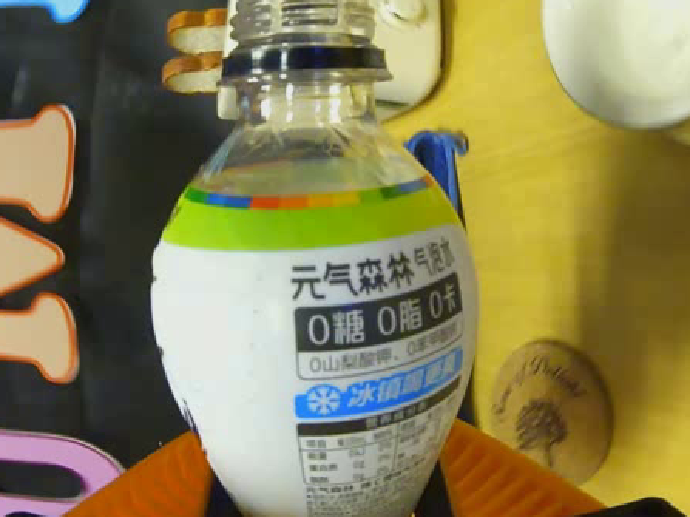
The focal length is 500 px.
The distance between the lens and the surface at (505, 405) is 285 mm.
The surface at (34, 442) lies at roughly 594 mm from the camera.
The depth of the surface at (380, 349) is 71 mm.
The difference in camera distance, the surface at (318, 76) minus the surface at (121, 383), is -565 mm.
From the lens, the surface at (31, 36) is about 535 mm away.
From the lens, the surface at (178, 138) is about 634 mm away.
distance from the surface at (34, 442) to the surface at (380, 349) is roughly 768 mm
